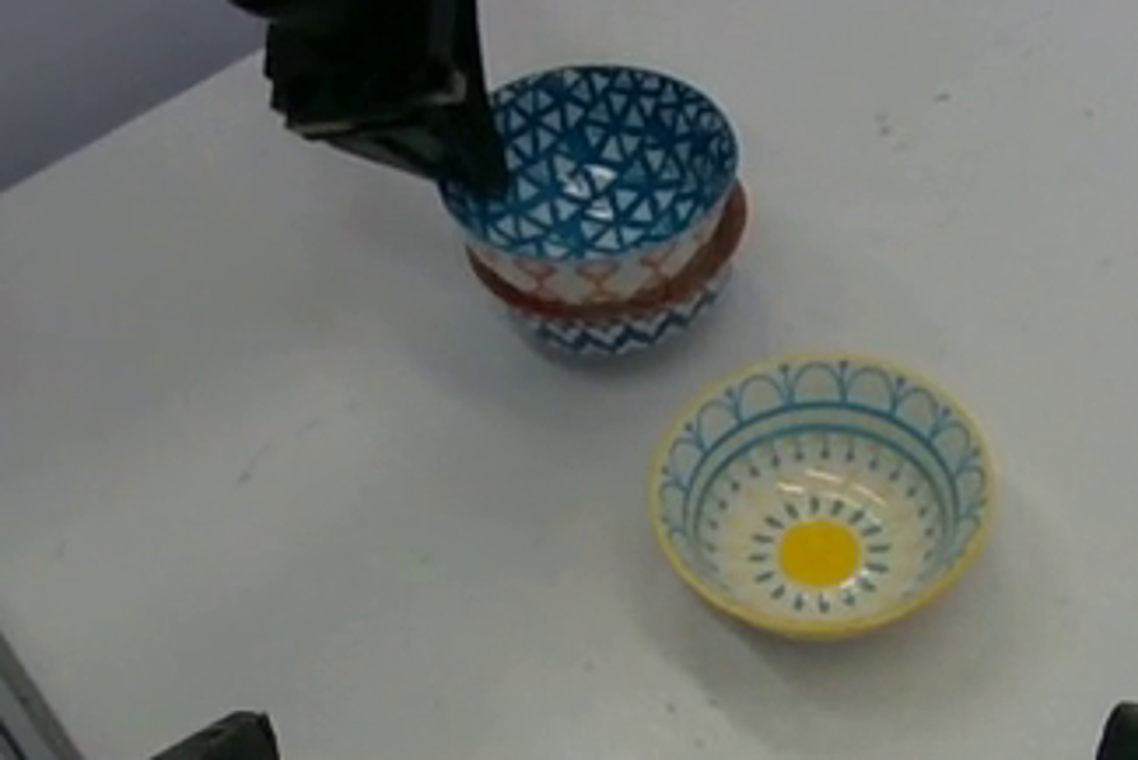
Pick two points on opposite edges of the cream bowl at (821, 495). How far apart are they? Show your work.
Actual size: about 12.0 cm
Edges: (653, 499), (992, 499)
Size in pixels = 992 - 653 = 339 px
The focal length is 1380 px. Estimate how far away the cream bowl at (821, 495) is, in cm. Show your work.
Depth = focal length * actual size / size in pixels = 1380 * 12.0 / 339 = 48.8 cm
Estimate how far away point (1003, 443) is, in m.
0.557
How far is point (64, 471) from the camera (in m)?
0.598
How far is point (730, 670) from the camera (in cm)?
50.9
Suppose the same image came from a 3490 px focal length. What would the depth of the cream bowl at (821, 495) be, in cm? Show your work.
Depth = focal length * actual size / size in pixels = 3490 * 12.0 / 339 = 123.5 cm
